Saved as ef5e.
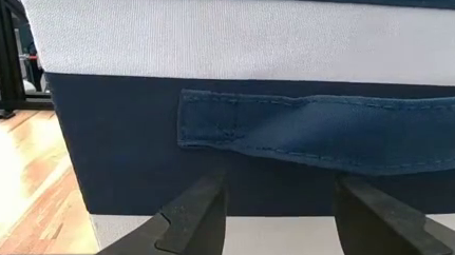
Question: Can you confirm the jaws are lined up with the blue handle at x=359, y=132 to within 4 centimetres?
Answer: yep

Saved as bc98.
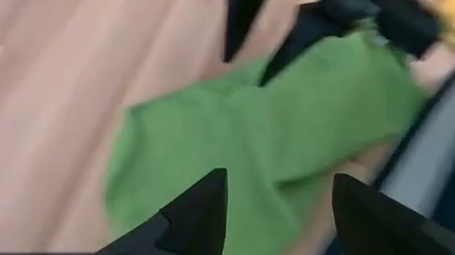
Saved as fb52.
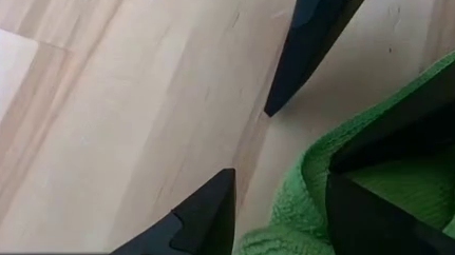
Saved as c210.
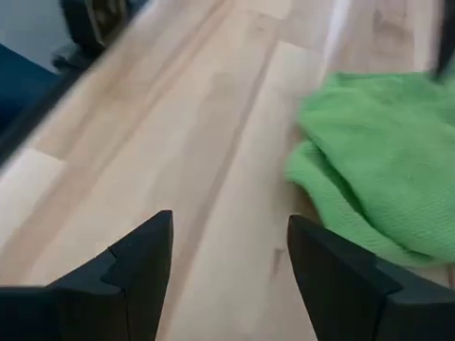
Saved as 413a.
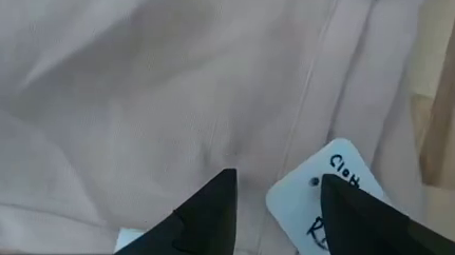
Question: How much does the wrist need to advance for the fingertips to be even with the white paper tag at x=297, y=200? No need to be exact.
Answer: 1 centimetre

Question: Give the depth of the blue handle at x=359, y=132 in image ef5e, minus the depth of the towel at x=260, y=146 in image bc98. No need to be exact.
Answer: -21 centimetres

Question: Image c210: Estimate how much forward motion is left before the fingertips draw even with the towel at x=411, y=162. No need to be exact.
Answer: 10 centimetres

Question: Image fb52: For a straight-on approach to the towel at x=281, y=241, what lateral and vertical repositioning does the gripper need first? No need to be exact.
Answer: 0 centimetres left / 2 centimetres down

